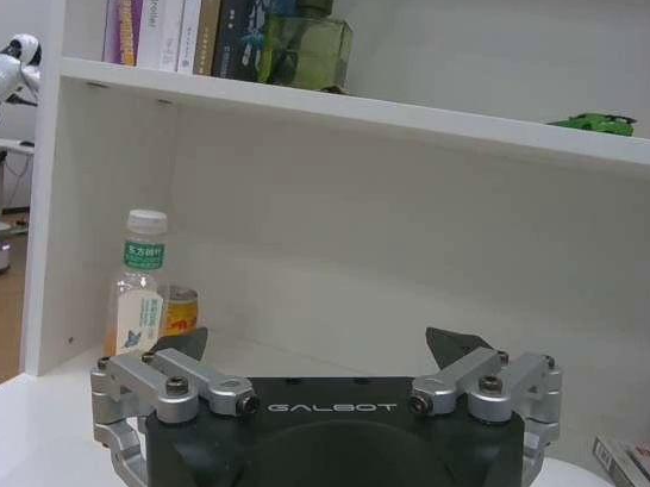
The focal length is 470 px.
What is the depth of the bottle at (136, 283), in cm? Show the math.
True span ≈ 5.3 cm
Opposite edges: (113, 281), (165, 287)
Apparent span = √((165 - 113)² + (287 - 281)²) = 52 px
Distance = focal length · true span / apparent span = 470 · 5.3 / 52 = 47.9 cm
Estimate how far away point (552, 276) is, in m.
0.584
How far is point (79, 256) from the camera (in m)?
0.547
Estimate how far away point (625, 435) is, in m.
0.583
